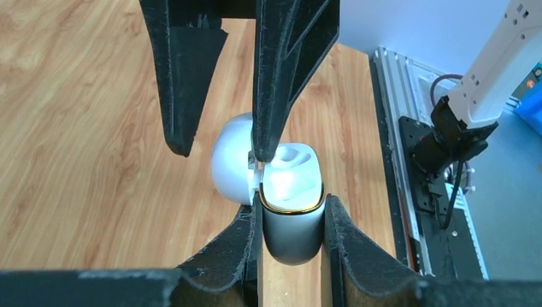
For the surface at <356, 115> and the surface at <212, 192>, whose distance to the camera is larger?
[A] the surface at <212, 192>
[B] the surface at <356, 115>
B

How far is the surface at <204, 277> from where the picture was taken?
[A] 7cm
[B] 29cm
[C] 4cm
[D] 14cm
A

Compare the depth of the surface at <492, 168> and the surface at <192, 269>; which is closer to the camera?
[A] the surface at <492, 168>
[B] the surface at <192, 269>
B

Tell me how far into the scene the surface at <456, 2> sits, measured from the camera.
[A] 71cm
[B] 45cm
A

Determine the distance from the surface at <356, 115> to the surface at <192, 269>.
[A] 60cm
[B] 35cm
A

camera to the surface at <503, 172> distance pls
[A] 71cm
[B] 46cm
A

The surface at <204, 277> from the surface at <212, 192>, distance?
[A] 21cm
[B] 39cm
[C] 6cm
[D] 11cm
B

